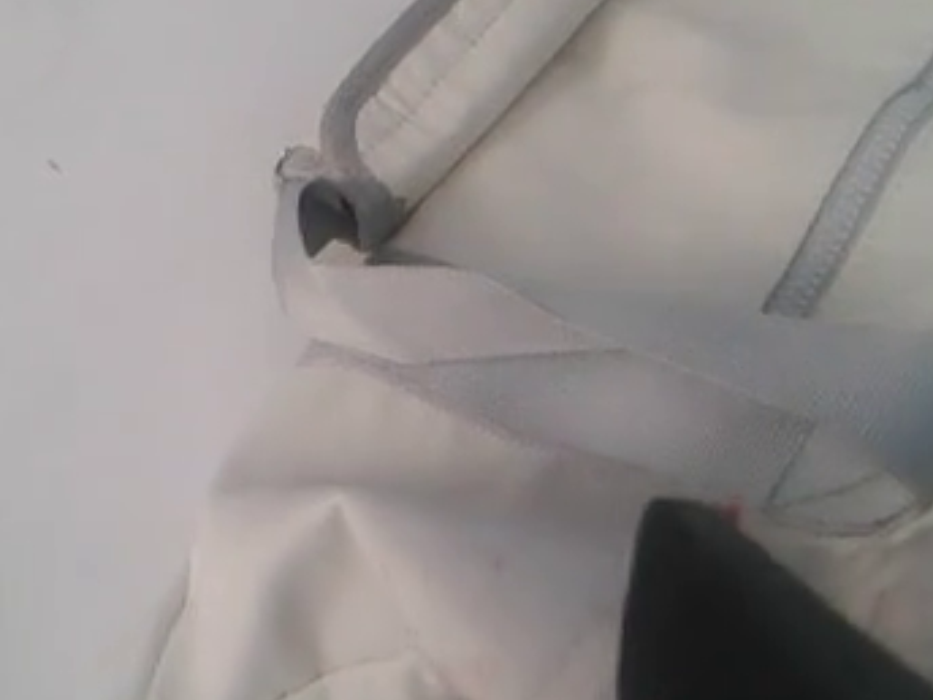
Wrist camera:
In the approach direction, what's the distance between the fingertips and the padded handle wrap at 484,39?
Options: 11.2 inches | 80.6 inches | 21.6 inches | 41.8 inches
11.2 inches
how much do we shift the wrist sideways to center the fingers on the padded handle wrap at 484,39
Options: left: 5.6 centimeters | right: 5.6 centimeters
right: 5.6 centimeters
